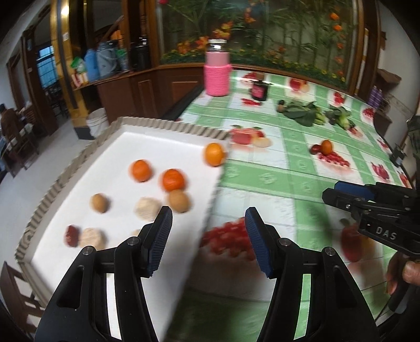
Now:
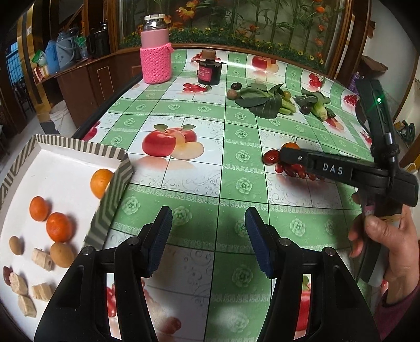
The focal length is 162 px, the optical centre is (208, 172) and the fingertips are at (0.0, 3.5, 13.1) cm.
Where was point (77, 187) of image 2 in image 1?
[181, 159]
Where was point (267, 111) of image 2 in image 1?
[306, 121]
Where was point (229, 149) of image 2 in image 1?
[287, 143]
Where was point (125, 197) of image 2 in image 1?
[225, 167]
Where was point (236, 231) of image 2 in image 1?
[303, 188]
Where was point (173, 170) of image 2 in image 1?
[256, 153]
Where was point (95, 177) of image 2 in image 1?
[211, 147]
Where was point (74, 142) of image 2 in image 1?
[175, 125]
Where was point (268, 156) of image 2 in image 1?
[313, 148]
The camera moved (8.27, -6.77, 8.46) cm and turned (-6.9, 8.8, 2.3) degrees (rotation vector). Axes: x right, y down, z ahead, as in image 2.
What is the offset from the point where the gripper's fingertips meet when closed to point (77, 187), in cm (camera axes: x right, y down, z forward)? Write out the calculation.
In image 1: (181, 159)
Lens distortion: too large to triangulate
Depth ~ 15.3 cm
Right of the camera ~ -16.3 cm
Down from the camera ~ 1.9 cm
From the fingertips = (right, down, depth) - fingertips = (-16.3, 1.9, 15.3) - (0.0, 3.5, 13.1) = (-16.3, -1.6, 2.2) cm
Between the fingers? no
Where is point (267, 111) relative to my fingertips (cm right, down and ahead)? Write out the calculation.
In image 1: (306, 121)
Lens distortion: too large to triangulate
Depth ~ 29.0 cm
Right of the camera ~ 11.8 cm
Down from the camera ~ -12.0 cm
From the fingertips = (right, down, depth) - fingertips = (11.8, -12.0, 29.0) - (0.0, 3.5, 13.1) = (11.8, -15.5, 15.9) cm
Between the fingers? no
